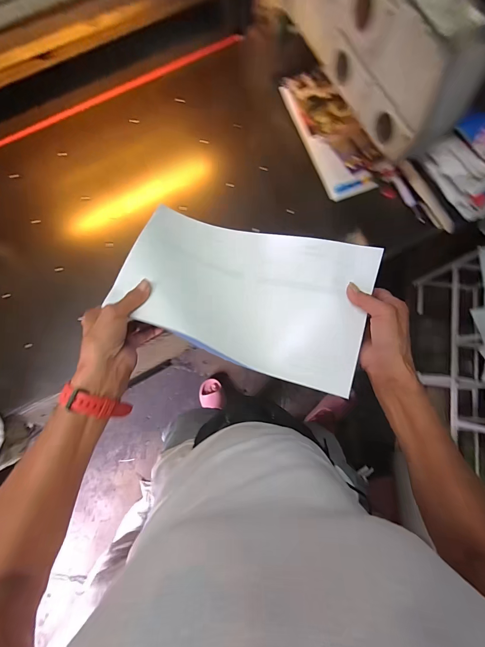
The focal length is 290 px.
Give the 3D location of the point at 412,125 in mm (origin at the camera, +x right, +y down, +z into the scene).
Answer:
(272, -316, 468)

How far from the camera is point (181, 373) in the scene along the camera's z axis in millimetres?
1452

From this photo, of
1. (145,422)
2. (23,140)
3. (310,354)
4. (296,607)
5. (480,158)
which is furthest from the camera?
(145,422)

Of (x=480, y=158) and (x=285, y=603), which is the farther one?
(x=480, y=158)

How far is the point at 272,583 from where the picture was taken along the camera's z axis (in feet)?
0.60

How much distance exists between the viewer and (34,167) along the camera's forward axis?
63.9 cm

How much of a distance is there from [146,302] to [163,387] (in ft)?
3.73

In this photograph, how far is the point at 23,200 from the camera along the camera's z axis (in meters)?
0.64

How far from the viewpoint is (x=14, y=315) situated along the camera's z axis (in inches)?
23.99

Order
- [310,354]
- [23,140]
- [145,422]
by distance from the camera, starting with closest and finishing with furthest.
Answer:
[310,354] < [23,140] < [145,422]

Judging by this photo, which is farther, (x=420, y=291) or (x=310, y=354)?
(x=420, y=291)

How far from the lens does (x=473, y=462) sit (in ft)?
4.70

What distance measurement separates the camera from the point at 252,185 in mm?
643

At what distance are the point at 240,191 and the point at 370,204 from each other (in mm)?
287

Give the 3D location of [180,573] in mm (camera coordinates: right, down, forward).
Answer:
(-42, 170, 200)

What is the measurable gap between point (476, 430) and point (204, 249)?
5.422 ft

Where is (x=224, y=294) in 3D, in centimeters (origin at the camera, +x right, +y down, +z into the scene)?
(-2.7, -4.3, 43.4)

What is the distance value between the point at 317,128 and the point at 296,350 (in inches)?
21.43

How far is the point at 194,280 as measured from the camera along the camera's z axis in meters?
0.42

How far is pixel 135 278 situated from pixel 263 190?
1.277ft

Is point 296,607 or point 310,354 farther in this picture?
point 310,354

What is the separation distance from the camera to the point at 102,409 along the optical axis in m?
0.33

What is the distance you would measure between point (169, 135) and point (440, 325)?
140.0 cm
